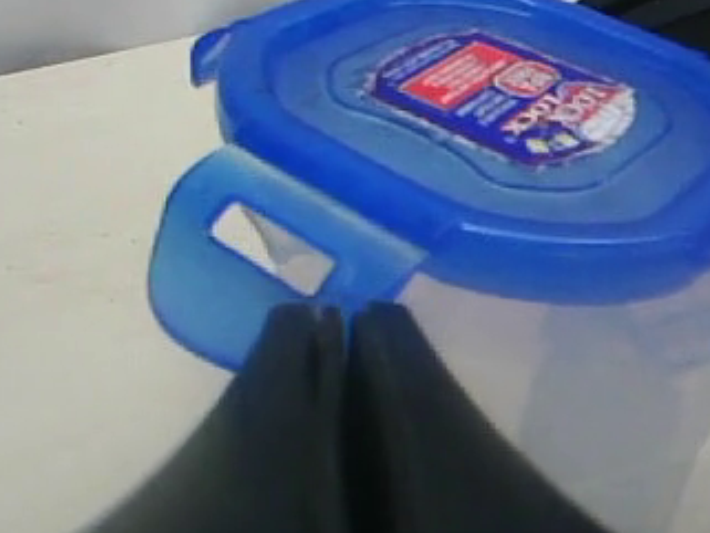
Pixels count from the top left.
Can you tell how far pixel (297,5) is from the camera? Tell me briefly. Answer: 19.1 centimetres, roughly.
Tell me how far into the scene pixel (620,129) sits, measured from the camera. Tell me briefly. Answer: It's roughly 16.7 centimetres from the lens.
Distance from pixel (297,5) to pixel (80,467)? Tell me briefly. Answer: I get 19.7 centimetres.
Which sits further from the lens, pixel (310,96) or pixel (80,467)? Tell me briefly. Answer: I think pixel (80,467).
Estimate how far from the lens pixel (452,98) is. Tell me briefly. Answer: Depth: 16.9 centimetres.
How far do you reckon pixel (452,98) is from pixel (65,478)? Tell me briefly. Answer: 21.5 centimetres
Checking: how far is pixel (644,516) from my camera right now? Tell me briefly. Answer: Its depth is about 34.0 centimetres.
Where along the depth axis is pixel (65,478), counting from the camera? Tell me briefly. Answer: Its depth is about 33.6 centimetres.
